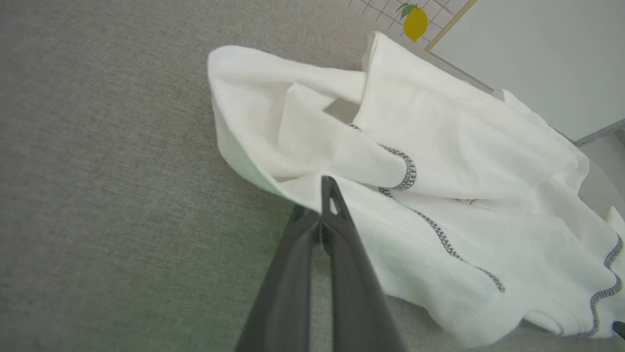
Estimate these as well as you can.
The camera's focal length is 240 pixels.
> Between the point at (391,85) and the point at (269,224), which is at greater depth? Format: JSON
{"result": "point at (391,85)"}
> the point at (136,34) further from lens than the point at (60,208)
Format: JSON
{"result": true}
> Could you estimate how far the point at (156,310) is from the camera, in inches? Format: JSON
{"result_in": 3.8}
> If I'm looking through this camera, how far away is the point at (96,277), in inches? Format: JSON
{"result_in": 3.7}
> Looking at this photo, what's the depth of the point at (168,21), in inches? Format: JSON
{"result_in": 6.3}
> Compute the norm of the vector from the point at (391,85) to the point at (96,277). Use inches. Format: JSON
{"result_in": 8.1}
